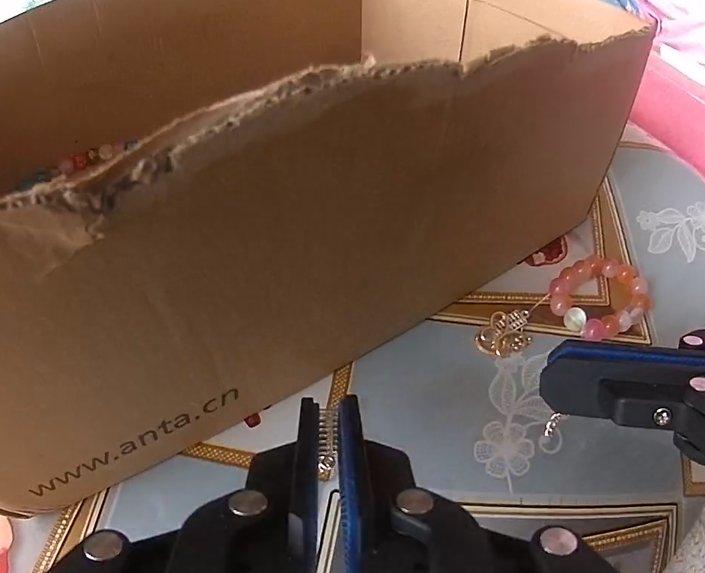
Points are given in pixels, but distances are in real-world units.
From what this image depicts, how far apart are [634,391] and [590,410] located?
0.057 ft

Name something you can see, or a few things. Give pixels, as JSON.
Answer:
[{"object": "small silver coiled charm", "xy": [326, 434]}]

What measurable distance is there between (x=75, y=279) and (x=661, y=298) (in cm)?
24.3

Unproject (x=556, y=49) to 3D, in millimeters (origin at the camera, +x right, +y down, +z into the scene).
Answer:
(60, -69, 112)

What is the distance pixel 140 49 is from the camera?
0.233 m

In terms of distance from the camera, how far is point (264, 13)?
26.5cm

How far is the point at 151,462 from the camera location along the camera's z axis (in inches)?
5.32

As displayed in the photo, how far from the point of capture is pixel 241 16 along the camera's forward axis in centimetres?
25.8

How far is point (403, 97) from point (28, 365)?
99 millimetres

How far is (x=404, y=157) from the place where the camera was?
10.8 cm

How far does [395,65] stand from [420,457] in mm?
120

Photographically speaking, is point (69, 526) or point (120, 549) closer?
point (120, 549)

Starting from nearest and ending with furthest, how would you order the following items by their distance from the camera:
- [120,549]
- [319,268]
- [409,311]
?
[120,549]
[319,268]
[409,311]

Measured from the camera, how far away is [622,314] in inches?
7.12

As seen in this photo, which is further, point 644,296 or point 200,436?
point 644,296

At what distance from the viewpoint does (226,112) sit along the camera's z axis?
0.073 m

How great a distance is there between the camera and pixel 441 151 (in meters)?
0.115

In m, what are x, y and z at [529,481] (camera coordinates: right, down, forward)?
(0.062, 0.067, 0.141)
